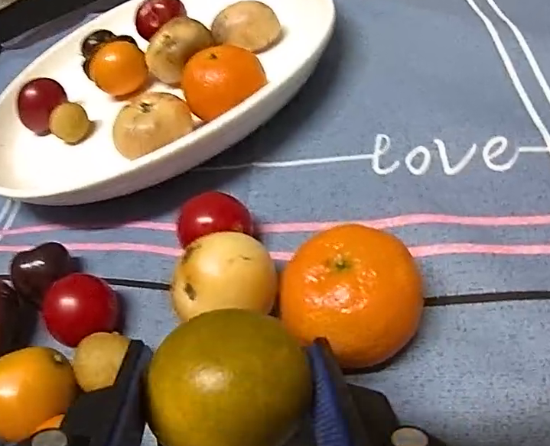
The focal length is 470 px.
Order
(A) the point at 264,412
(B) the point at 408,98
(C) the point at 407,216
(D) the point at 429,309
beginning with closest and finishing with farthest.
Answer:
(A) the point at 264,412, (D) the point at 429,309, (C) the point at 407,216, (B) the point at 408,98

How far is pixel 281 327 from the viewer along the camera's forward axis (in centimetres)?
11.4

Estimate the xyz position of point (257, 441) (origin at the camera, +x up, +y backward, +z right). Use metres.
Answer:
(-0.050, -0.100, -0.003)

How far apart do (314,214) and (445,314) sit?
0.069m

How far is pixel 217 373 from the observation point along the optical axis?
0.099 m

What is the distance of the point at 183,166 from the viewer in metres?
0.208

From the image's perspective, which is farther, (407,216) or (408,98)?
(408,98)

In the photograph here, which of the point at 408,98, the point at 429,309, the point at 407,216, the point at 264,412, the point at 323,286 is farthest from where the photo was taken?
the point at 408,98

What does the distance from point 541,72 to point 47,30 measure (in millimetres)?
523

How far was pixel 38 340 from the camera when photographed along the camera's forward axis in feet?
0.623

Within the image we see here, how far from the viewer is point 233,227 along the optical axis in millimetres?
178

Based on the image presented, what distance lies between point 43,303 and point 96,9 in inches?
16.63

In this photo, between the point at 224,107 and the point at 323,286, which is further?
the point at 224,107

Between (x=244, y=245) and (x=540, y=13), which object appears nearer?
(x=244, y=245)

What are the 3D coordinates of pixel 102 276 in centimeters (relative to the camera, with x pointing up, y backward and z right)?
(-2.4, -20.5, -7.9)

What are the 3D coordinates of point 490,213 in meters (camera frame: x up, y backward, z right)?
(0.004, -0.169, 0.084)

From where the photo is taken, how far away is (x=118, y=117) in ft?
0.731

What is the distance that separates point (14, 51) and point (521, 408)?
58.0 cm

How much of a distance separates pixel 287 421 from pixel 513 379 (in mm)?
76

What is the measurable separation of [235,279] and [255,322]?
4.0 centimetres

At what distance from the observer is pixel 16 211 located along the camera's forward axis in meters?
0.258

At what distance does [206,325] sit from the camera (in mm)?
108

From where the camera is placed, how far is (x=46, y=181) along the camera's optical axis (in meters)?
0.261
